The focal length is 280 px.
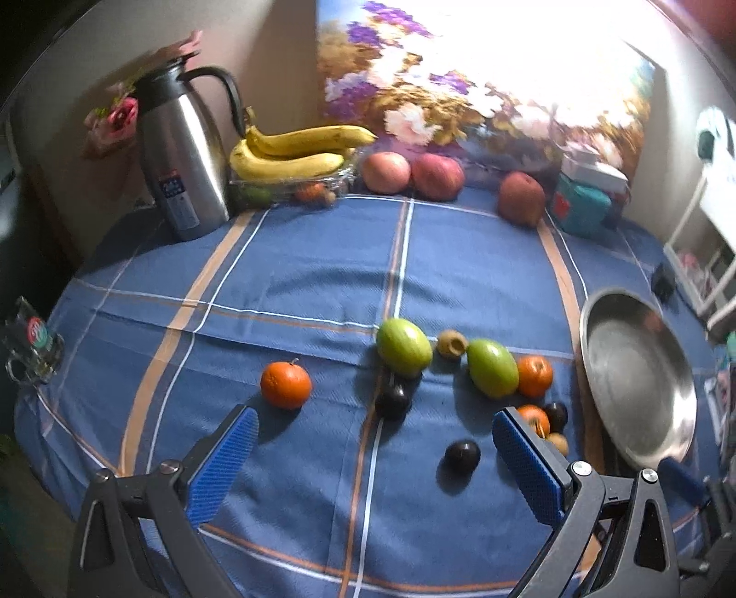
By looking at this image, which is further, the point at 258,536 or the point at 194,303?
the point at 194,303

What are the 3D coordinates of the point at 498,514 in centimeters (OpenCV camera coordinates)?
(9.3, 14.1, 15.9)

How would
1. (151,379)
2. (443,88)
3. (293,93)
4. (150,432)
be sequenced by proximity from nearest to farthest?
(150,432), (151,379), (443,88), (293,93)

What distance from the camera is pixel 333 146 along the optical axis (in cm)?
33.1

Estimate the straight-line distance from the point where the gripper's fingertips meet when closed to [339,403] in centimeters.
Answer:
9.1

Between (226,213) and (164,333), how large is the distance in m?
0.203

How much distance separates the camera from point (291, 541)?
14.8cm

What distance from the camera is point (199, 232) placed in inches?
13.21

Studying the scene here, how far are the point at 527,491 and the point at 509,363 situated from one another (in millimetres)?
140

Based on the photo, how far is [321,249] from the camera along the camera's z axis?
1.023ft

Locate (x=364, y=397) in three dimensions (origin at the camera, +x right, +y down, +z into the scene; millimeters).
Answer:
(-6, 58, 216)

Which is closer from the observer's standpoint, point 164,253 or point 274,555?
point 274,555

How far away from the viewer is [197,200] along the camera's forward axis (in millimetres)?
304

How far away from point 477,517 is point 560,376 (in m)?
0.149

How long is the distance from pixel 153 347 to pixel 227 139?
326 mm

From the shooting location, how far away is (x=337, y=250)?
31.1cm

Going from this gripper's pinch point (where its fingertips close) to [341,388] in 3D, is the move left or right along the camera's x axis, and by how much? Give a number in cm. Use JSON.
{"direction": "left", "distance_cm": 2.5}

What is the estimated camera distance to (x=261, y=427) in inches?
7.84

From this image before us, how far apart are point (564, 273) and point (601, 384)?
0.146m

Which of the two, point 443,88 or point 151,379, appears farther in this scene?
point 443,88

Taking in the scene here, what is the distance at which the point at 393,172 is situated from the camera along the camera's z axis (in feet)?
1.155

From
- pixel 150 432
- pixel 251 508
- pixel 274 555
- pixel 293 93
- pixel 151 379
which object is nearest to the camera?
pixel 274 555

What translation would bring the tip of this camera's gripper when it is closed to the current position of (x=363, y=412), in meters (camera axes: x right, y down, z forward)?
(-0.006, 0.034, 0.079)

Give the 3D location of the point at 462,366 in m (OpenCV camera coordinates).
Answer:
(0.076, 0.037, 0.230)

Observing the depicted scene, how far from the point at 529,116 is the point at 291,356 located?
0.470m

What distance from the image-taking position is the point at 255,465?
0.594 feet

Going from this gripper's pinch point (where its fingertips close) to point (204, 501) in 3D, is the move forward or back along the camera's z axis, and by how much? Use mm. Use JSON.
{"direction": "back", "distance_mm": 71}
